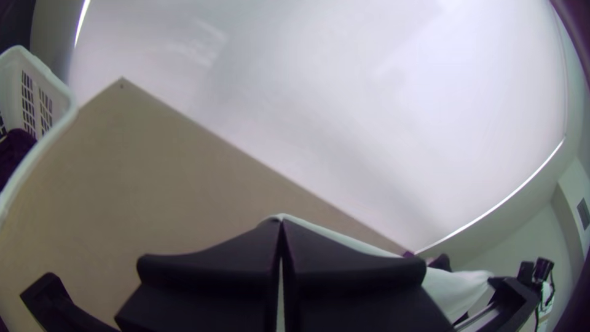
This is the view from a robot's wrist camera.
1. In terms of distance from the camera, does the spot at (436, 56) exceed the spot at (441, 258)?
No
